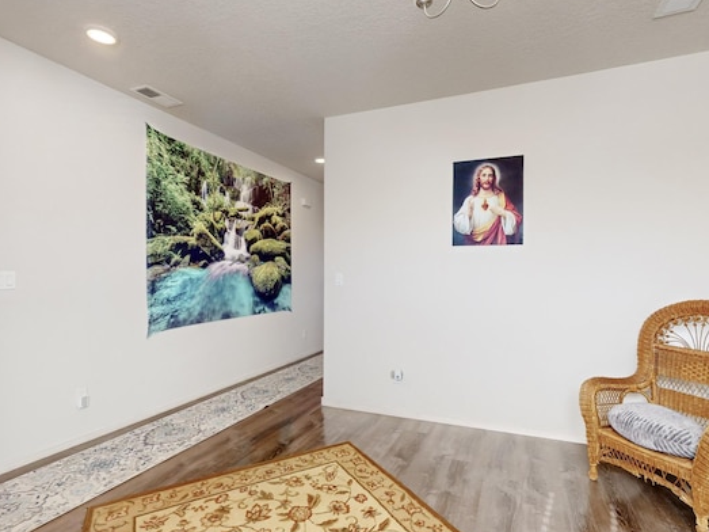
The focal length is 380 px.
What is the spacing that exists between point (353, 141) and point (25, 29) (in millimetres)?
2265

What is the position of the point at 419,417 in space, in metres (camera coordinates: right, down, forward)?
(0.56, 1.30, 3.23)

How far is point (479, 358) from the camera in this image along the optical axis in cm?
304

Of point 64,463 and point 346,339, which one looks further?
point 346,339

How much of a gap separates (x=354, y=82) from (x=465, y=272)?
1.71 m

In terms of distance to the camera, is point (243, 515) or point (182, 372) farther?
point (182, 372)

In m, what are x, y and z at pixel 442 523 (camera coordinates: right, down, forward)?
(0.44, 1.27, 1.85)

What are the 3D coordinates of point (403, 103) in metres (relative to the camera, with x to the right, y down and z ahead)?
(0.43, -1.39, 3.29)

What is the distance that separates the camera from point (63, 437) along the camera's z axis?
276 centimetres

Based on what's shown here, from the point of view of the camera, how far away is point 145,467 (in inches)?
98.4

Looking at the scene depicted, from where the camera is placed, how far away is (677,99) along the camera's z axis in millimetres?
2516

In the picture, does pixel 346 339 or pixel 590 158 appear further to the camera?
pixel 346 339

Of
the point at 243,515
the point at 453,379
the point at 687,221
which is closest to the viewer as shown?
the point at 243,515

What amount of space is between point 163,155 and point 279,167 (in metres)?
1.70

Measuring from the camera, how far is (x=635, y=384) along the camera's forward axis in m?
2.34

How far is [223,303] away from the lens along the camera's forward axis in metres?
4.12

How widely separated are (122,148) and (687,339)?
440 centimetres

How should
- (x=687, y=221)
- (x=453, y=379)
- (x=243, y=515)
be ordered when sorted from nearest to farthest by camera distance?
(x=243, y=515) → (x=687, y=221) → (x=453, y=379)

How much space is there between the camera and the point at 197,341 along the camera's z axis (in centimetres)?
383

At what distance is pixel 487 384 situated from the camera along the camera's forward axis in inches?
118

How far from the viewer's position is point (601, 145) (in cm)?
270

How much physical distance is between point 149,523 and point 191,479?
0.40 meters

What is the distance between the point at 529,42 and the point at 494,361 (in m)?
2.25
